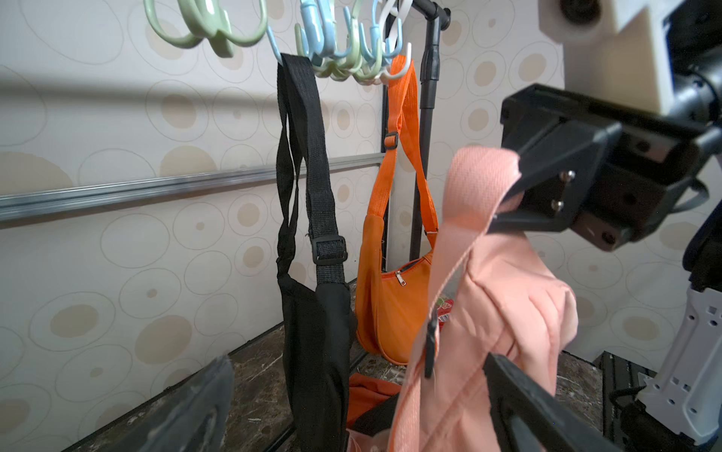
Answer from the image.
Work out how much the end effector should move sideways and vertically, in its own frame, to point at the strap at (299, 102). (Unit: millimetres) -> 52 millimetres to the left, then 78 millimetres up.
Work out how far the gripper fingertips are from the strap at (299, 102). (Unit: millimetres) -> About 208 millimetres.
